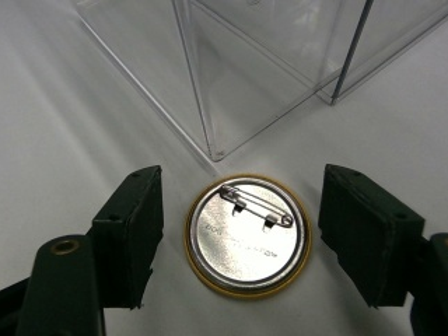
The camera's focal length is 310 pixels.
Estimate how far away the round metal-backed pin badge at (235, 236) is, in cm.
10.7
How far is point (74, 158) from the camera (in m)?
0.13
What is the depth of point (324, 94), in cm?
13.6
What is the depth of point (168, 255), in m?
0.11
